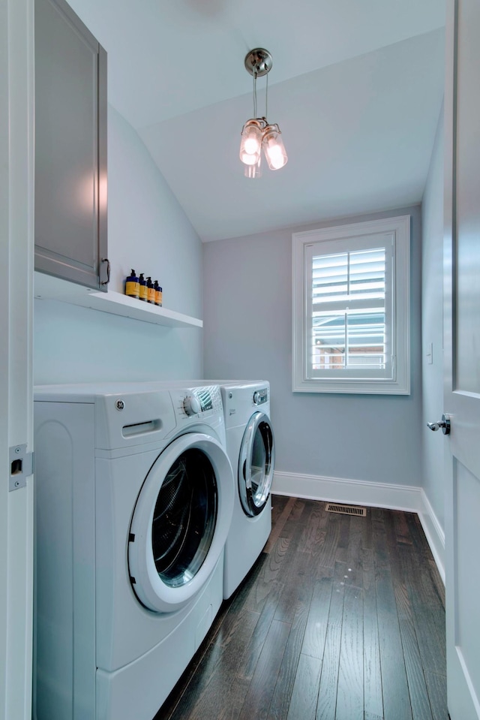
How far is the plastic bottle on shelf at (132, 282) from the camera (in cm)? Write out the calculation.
Edge pixels: (132, 269), (131, 297)
Physical size: about 15.6 cm
Size in the image = sqrt((132 - 131)^2 + (297 - 269)^2) = 28 px
Focal length: about 320 px
Distance = focal length * physical size / size in the image = 320 * 15.6 / 28 = 178.3 cm
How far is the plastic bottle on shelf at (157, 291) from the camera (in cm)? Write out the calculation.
Edge pixels: (157, 281), (158, 306)
Physical size: about 15.3 cm
Size in the image = sqrt((158 - 157)^2 + (306 - 281)^2) = 25 px
Distance = focal length * physical size / size in the image = 320 * 15.3 / 25 = 195.8 cm
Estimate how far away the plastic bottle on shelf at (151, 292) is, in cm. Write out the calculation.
Edge pixels: (150, 277), (151, 303)
Physical size: about 15.5 cm
Size in the image = sqrt((151 - 150)^2 + (303 - 277)^2) = 26 px
Distance = focal length * physical size / size in the image = 320 * 15.5 / 26 = 190.8 cm
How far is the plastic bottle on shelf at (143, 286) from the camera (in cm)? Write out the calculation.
Edge pixels: (143, 274), (143, 301)
Physical size: about 15.5 cm
Size in the image = 301 - 274 = 27 px
Distance = focal length * physical size / size in the image = 320 * 15.5 / 27 = 183.7 cm
